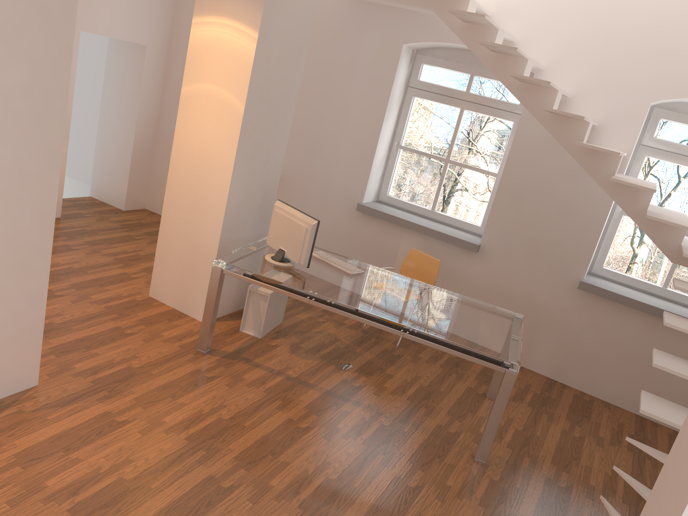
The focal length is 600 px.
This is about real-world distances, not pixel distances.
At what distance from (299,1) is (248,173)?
4.56 feet

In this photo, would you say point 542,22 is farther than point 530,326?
No

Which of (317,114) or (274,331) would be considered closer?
(274,331)

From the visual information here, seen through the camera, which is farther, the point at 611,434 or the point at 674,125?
the point at 674,125

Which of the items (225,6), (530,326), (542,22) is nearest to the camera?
(225,6)

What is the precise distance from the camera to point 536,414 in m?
4.86

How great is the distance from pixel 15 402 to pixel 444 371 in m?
3.31

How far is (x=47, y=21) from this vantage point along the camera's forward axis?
2.91 meters

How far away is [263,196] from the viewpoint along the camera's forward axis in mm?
5118

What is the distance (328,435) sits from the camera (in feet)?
12.7

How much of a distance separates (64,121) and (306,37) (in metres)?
2.32

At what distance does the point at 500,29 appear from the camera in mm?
4779

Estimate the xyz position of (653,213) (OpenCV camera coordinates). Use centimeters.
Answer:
(220, -31, 424)

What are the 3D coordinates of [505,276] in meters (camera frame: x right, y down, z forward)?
(1.54, 0.18, 5.69)

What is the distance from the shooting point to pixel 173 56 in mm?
7112

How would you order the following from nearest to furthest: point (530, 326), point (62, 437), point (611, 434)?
point (62, 437) < point (611, 434) < point (530, 326)

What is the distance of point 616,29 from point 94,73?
244 inches

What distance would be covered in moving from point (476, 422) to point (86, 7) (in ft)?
17.8

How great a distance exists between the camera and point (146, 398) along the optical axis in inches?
149

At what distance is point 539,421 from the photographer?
4.76 meters

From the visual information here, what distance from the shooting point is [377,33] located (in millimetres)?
5909

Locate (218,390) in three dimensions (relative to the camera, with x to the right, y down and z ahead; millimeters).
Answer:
(-861, 902, 4071)

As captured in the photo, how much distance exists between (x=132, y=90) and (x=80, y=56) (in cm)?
139
